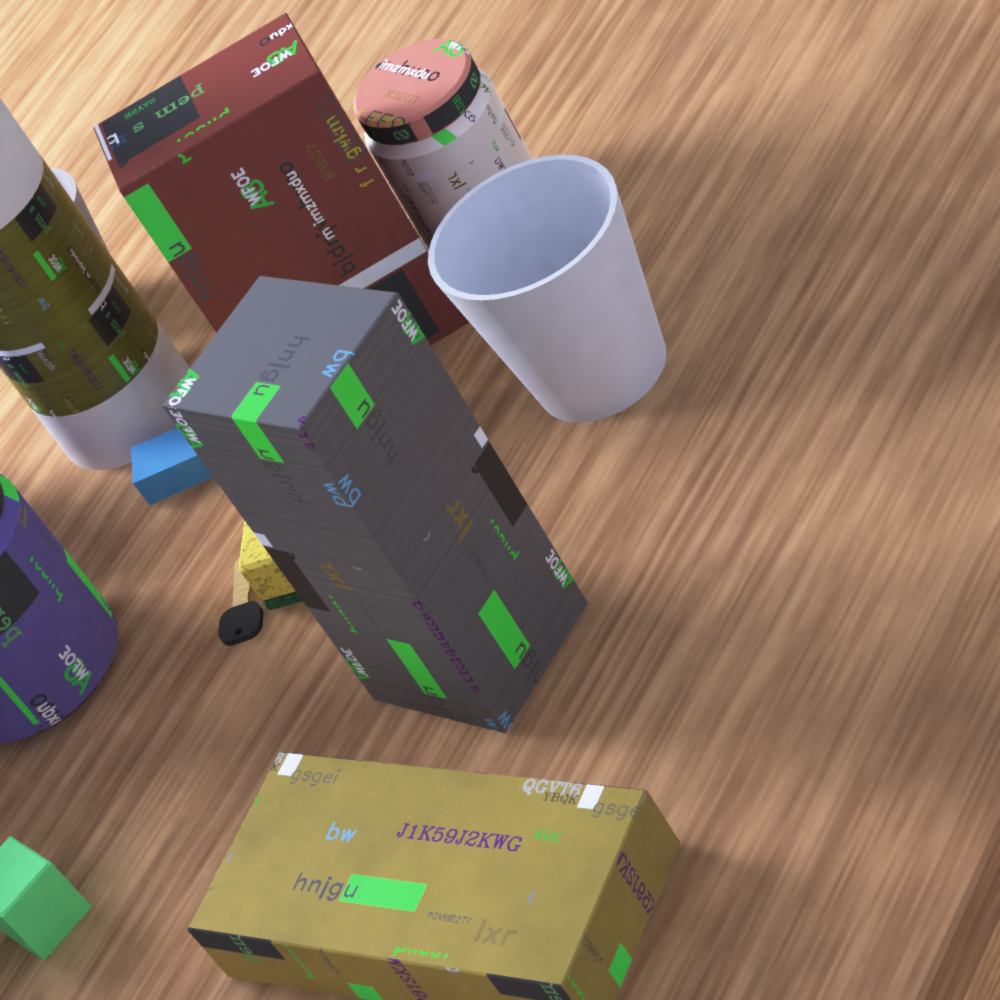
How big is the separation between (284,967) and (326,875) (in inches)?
1.57

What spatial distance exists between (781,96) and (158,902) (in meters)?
0.50

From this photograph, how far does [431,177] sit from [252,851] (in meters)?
0.37

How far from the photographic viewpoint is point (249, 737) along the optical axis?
3.765 ft

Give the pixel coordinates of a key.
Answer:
[240, 614]

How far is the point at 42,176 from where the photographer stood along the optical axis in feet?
4.05

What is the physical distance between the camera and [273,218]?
3.970 ft

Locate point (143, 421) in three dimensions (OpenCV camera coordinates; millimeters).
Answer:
(-175, -39, 1305)

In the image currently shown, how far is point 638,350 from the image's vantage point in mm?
1174

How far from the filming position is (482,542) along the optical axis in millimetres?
1055

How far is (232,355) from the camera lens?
101.1 cm

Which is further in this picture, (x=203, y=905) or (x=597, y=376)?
(x=597, y=376)

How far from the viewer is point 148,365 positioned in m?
1.30

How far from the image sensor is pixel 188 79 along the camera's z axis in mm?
1216

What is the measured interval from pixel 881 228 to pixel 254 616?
0.33m

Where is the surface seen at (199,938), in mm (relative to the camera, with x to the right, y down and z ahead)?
(-117, 171, 1038)

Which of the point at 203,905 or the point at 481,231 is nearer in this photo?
the point at 203,905
